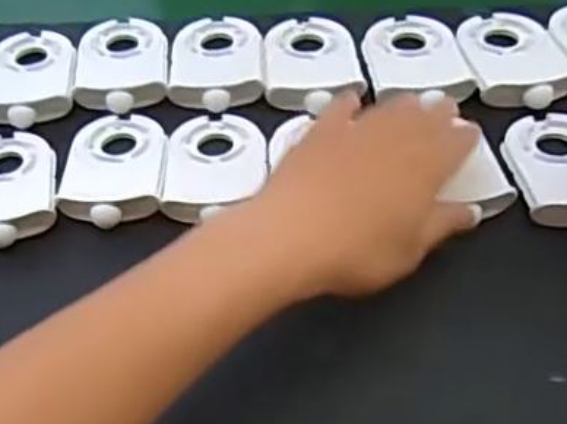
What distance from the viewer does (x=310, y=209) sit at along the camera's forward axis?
334 mm

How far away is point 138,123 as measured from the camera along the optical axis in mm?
512

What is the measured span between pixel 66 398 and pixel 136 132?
26.0 cm

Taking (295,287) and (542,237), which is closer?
(295,287)

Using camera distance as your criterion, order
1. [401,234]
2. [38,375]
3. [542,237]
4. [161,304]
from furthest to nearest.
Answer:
[542,237] → [401,234] → [161,304] → [38,375]

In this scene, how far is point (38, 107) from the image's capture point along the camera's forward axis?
51.4 centimetres

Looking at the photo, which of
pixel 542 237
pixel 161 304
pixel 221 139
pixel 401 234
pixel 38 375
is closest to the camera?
pixel 38 375

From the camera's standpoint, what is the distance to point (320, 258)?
32.8 centimetres

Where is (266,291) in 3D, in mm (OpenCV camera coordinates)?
(-6, 30, 314)

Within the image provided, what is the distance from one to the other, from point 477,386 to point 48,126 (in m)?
0.29

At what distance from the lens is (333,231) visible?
13.13 inches

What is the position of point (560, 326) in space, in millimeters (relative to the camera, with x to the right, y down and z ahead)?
(135, 57, 418)

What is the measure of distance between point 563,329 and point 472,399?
59 millimetres

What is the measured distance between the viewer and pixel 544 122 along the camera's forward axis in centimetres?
50.9

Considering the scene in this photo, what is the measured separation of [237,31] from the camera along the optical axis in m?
0.57

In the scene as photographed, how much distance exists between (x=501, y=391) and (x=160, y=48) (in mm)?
309

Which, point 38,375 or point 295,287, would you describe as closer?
point 38,375

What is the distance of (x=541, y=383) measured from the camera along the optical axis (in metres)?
0.40

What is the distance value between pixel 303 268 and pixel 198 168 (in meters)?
0.17

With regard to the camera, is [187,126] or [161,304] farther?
[187,126]

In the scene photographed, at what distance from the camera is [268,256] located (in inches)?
12.42

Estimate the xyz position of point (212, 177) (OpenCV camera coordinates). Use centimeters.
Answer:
(-4.0, -1.9, 47.6)

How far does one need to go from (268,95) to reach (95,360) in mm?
274
